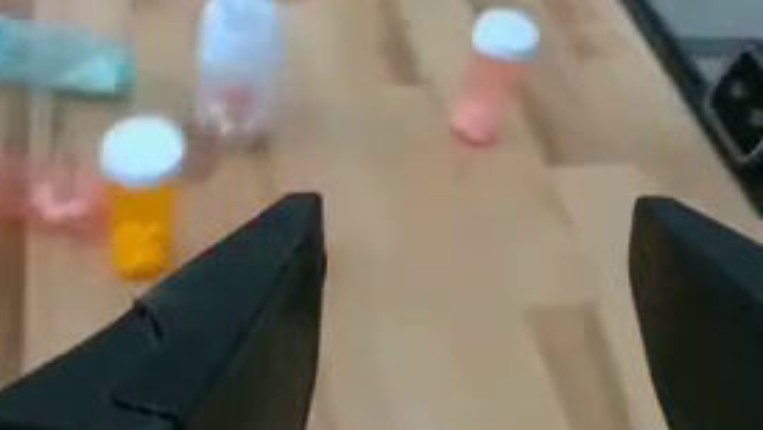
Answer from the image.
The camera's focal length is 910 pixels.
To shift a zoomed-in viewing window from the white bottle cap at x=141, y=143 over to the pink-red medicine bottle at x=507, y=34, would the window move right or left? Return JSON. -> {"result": "right"}
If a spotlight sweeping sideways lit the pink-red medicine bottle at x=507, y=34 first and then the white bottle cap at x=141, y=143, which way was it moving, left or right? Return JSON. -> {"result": "left"}
